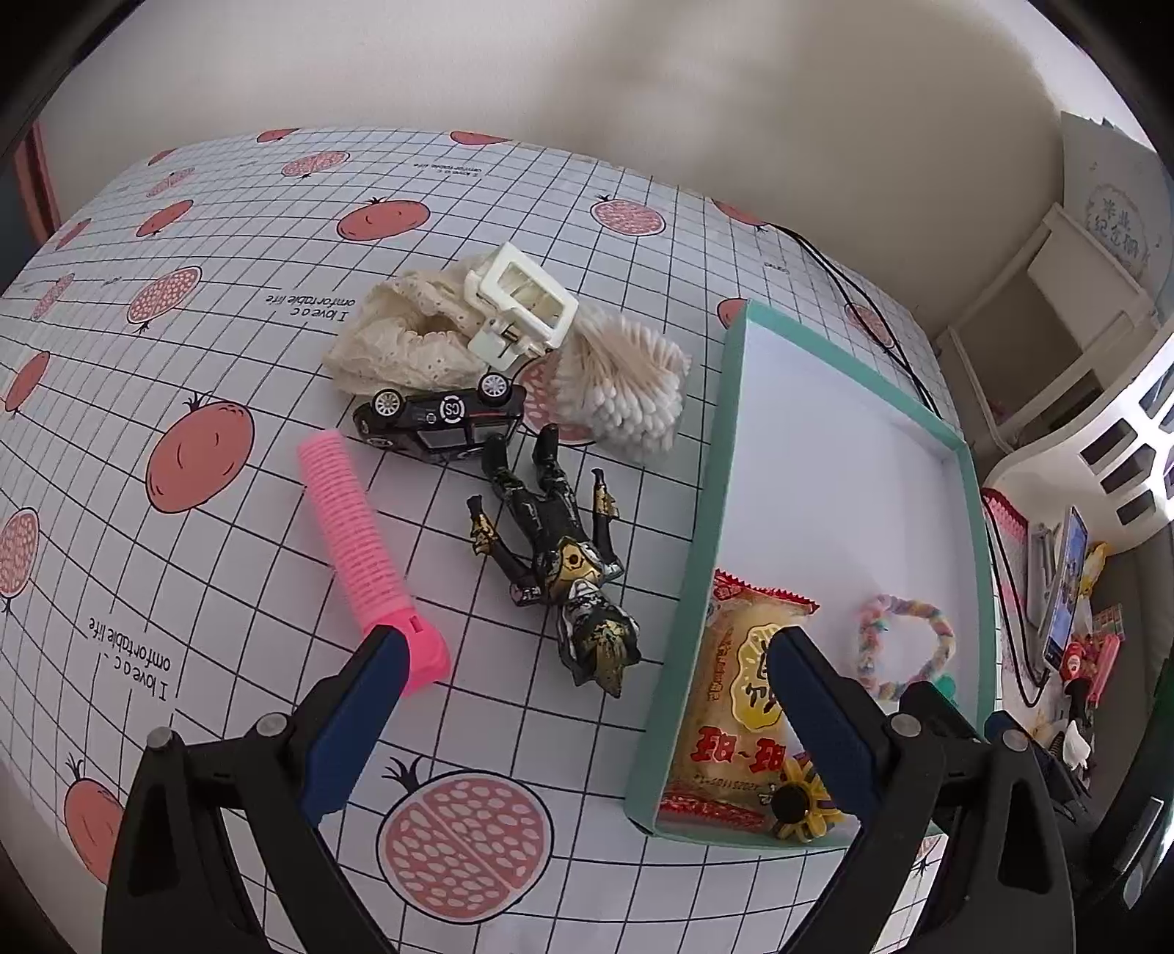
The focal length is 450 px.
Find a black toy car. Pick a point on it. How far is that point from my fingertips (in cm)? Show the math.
Where the fingertips would meet: at (584, 622), depth ≈ 13.1 cm
Black toy car: at (450, 425), depth ≈ 17.2 cm
Ahead = object depth - fingertip depth = 17.2 - 13.1 = 4.1 cm
Right of the fingertips ≈ -5.4 cm
Down from the fingertips ≈ -6.6 cm
Distance = √(ahead² + right² + down²) = √(4.1² + (-5.4)² + (-6.6)²) = 9.5 cm
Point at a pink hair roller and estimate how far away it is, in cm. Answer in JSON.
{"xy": [376, 591], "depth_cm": 13.9}
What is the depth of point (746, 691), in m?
0.152
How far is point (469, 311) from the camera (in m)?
0.188
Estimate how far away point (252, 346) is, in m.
0.195
